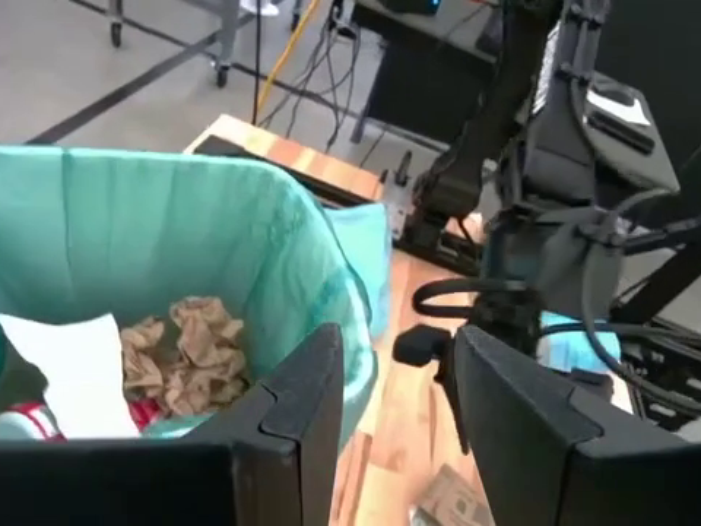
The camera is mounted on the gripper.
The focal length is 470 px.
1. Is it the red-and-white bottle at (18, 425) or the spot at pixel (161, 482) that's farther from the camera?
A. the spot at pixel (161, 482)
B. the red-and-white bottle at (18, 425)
B.
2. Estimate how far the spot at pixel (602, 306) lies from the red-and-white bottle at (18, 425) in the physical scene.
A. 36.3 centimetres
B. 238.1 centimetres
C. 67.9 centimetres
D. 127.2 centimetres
A.
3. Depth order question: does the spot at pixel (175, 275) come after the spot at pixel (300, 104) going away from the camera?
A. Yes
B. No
B.
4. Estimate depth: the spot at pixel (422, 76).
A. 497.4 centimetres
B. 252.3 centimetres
B.
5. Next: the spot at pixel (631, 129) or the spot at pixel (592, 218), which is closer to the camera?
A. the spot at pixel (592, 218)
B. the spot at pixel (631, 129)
A.
